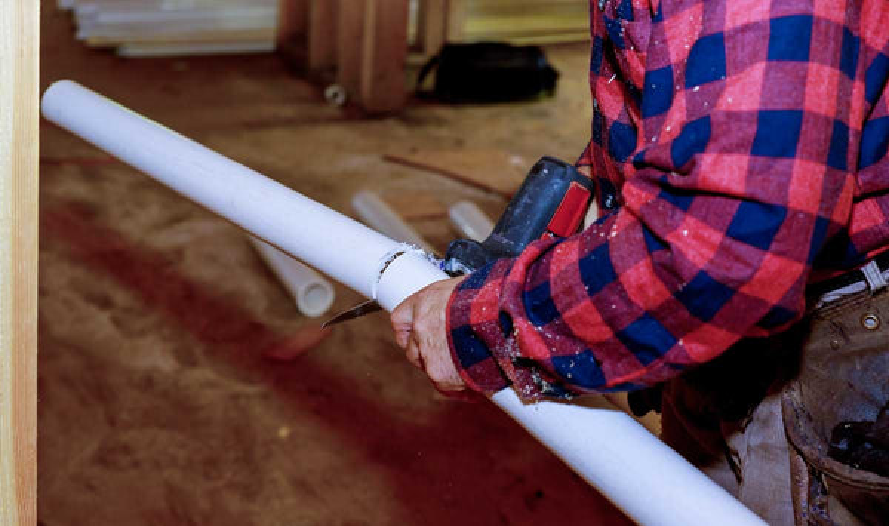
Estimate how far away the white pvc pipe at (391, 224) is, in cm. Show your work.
Edges: (363, 190), (428, 251)
True size ≈ 33.2 cm
Apparent size = sqrt((428 - 363)^2 + (251 - 190)^2) = 89 px
Focal length ≈ 920 px
Distance = focal length * true size / apparent size = 920 * 33.2 / 89 = 343.2 cm
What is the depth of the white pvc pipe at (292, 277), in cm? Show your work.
Edges: (251, 236), (311, 318)
True size ≈ 32.2 cm
Apparent size = sqrt((311 - 251)^2 + (318 - 236)^2) = 102 px
Distance = focal length * true size / apparent size = 920 * 32.2 / 102 = 290.4 cm
